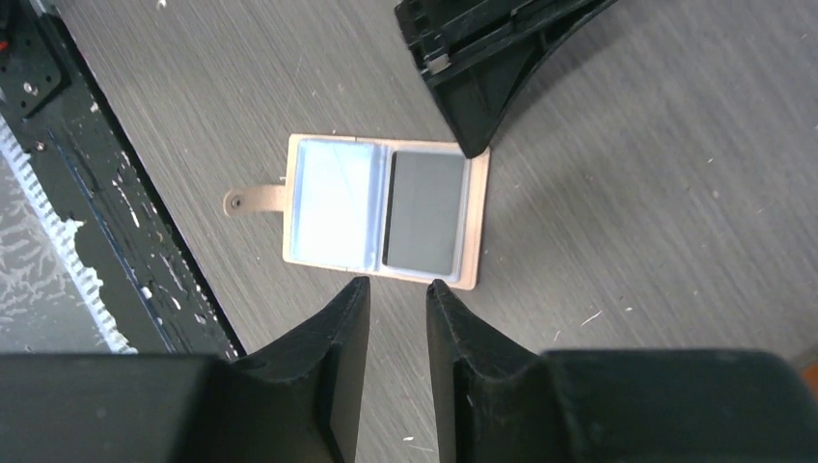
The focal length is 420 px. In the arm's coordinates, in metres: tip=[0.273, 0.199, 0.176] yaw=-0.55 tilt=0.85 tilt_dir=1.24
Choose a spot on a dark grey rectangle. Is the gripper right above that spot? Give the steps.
Dark grey rectangle: pixel (424, 207)
Where the gripper would land: (450, 251)
Error right in the picture ≈ -0.018 m
Error up in the picture ≈ 0.032 m
Picture right, in the arm's axes = (cos(yaw), sin(yaw)) = (cos(-0.55), sin(-0.55)) = (0.853, -0.523)
Picture up, in the arm's axes = (-sin(yaw), cos(yaw)) = (0.523, 0.853)
Move = error right × picture right + error up × picture up = -0.018 × (0.853, -0.523) + 0.032 × (0.523, 0.853) = (0.001, 0.037) m
New position = tip + move = (0.273, 0.199) + (0.001, 0.037) = (0.274, 0.236) m
Distance to move = √(0.001² + 0.037²) = 0.037 m
Lined up (within 0.02 m)? 0.037 ≥ 0.02, so no
